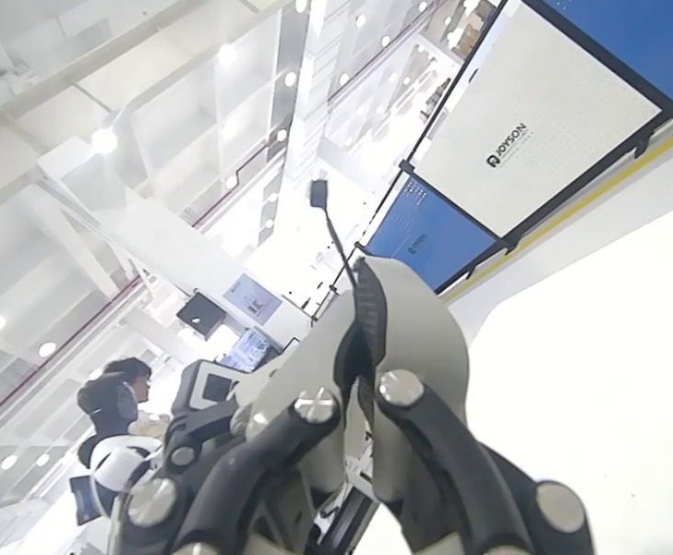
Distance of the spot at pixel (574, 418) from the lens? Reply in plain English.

The camera sees the spot at pixel (574, 418) at a depth of 32.6 cm.

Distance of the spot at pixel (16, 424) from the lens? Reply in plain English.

The camera sees the spot at pixel (16, 424) at a depth of 733.5 cm.

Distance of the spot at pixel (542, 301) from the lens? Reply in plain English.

The camera sees the spot at pixel (542, 301) at a depth of 53.4 cm.

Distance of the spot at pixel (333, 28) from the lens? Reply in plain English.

The camera sees the spot at pixel (333, 28) at a depth of 796.0 cm.

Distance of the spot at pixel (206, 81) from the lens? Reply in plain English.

The camera sees the spot at pixel (206, 81) at a depth of 720.3 cm.

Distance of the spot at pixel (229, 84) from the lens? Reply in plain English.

The camera sees the spot at pixel (229, 84) at a depth of 755.1 cm.

